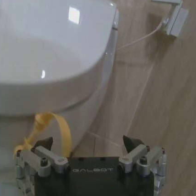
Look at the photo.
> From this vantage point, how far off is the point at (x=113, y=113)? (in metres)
0.884 metres
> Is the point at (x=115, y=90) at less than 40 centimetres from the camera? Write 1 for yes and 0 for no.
0
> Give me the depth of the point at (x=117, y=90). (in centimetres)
85.7 centimetres
